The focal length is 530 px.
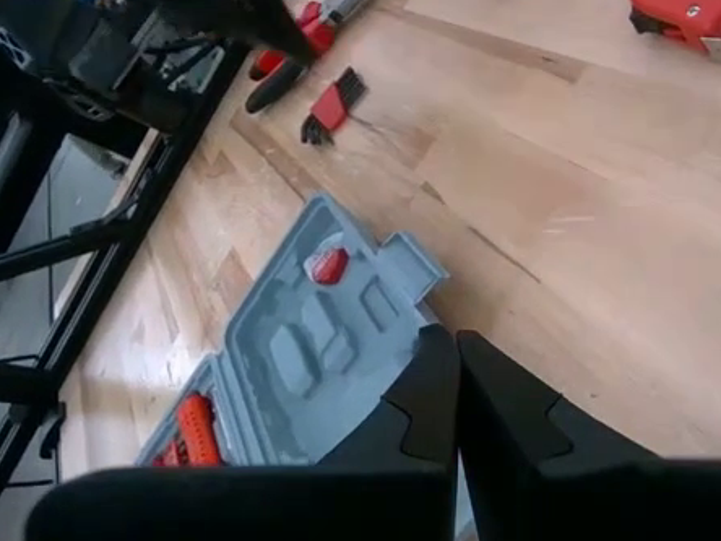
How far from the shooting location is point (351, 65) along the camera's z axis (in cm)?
39.2

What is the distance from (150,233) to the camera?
0.595 metres

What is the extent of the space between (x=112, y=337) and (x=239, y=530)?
0.599 m

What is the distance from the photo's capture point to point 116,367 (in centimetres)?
54.4

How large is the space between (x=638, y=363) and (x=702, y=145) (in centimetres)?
8.5

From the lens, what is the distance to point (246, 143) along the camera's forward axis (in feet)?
1.591

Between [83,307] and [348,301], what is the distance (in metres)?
0.451

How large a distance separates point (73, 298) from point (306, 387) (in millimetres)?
472

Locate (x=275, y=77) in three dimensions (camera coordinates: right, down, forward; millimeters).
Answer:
(-71, -164, 454)

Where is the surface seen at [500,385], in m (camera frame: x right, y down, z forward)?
(0.021, 0.017, 0.078)

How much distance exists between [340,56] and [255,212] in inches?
5.46

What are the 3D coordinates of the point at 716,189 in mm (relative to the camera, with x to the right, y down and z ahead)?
(127, -29, 175)

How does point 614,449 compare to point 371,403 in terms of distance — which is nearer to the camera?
point 614,449

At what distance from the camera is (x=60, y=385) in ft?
2.145

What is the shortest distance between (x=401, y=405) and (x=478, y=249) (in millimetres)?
186

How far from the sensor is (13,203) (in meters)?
0.939

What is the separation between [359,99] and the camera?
36.8 cm

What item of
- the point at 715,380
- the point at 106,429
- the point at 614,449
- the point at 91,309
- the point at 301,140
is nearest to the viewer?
the point at 614,449

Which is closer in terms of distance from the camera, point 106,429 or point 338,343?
point 338,343

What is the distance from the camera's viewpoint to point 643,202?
0.194 meters

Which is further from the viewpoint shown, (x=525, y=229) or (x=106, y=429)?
(x=106, y=429)

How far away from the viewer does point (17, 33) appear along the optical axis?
470 mm

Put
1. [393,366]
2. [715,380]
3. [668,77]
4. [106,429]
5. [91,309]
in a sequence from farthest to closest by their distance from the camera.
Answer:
[91,309]
[106,429]
[393,366]
[668,77]
[715,380]
